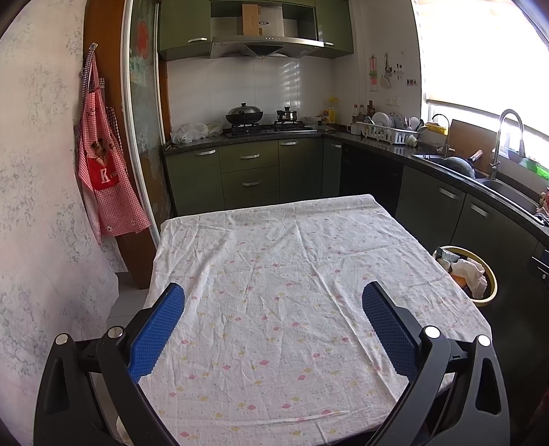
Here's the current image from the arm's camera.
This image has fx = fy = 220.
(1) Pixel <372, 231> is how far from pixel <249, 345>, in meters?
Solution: Just about 0.398 meters.
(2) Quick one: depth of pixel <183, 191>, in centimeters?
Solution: Maybe 156.8 centimeters.
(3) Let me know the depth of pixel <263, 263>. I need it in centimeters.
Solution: Approximately 42.2 centimeters.
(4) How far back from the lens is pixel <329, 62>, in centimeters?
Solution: About 186.1 centimeters from the camera.
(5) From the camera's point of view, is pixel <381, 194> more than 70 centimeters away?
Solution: yes
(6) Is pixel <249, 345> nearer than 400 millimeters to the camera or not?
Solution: yes
